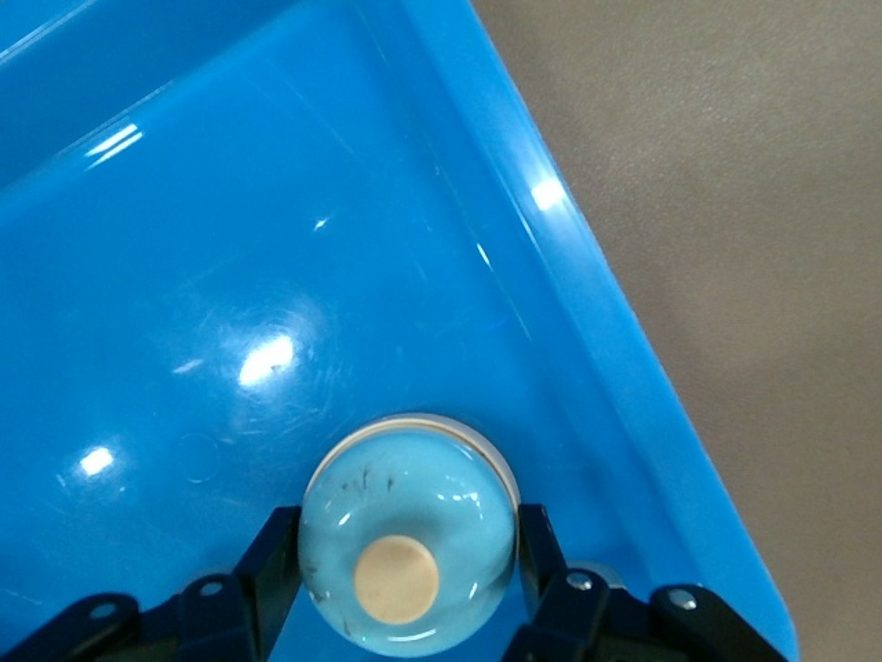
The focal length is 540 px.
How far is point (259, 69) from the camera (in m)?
0.163
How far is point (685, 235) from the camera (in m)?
0.153
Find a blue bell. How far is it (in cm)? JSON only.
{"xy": [408, 531], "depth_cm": 11.8}
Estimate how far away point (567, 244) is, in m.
0.126
